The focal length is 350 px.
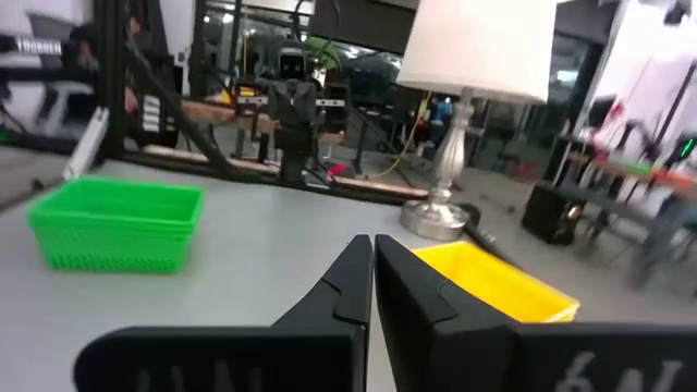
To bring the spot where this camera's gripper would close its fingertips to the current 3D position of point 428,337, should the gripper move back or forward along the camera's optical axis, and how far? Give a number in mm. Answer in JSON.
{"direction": "back", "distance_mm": 50}

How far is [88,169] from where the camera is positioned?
0.632 metres

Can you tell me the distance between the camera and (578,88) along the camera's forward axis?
13.017 ft

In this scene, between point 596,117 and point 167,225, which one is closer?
point 167,225

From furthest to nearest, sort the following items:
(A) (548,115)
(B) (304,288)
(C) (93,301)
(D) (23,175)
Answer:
(A) (548,115)
(D) (23,175)
(B) (304,288)
(C) (93,301)

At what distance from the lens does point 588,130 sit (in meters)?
3.171

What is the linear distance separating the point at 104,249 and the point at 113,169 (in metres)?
0.362

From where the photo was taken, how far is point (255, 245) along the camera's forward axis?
497 mm

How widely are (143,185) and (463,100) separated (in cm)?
50.9

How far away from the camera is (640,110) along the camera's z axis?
368.7cm

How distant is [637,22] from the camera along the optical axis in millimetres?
3656

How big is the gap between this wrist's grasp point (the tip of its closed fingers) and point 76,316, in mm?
335

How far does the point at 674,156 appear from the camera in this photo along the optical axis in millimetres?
2665

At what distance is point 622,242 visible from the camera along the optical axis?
305.6 cm

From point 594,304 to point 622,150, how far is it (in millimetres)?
1509

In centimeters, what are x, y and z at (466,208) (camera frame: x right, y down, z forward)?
(25.3, 2.8, 75.3)

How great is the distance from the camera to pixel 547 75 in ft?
1.756

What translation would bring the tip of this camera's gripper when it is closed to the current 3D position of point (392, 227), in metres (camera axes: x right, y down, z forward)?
(0.073, 0.040, 0.548)

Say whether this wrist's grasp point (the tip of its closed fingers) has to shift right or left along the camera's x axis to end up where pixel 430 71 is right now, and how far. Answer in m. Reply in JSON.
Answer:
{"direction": "right", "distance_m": 0.121}

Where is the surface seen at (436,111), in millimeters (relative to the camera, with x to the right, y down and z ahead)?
(937, -884, 3746)

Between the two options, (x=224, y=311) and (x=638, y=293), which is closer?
(x=224, y=311)

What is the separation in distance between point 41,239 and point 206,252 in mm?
166

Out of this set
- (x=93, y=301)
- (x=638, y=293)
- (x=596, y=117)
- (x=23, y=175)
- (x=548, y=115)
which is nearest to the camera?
(x=93, y=301)

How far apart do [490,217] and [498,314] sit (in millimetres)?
3494

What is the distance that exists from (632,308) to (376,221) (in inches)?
88.90

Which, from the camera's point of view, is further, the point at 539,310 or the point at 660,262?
the point at 660,262

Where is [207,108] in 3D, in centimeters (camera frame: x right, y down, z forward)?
(-64.5, -40.2, 163.5)
